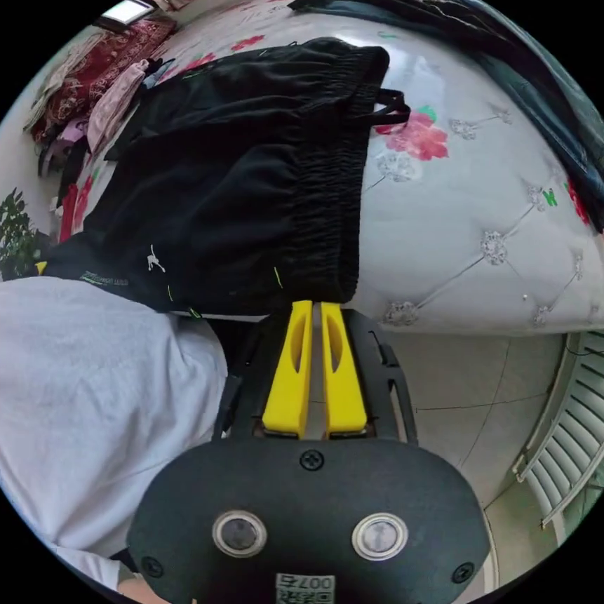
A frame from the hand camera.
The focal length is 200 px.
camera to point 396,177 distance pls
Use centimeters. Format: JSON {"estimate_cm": 15.1}
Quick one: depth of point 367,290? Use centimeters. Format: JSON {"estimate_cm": 17.2}
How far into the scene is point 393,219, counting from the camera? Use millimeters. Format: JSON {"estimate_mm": 156}
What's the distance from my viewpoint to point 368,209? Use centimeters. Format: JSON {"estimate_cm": 16.0}
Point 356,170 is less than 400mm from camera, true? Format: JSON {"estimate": true}
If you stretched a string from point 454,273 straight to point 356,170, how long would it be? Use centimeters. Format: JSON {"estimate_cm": 13.0}
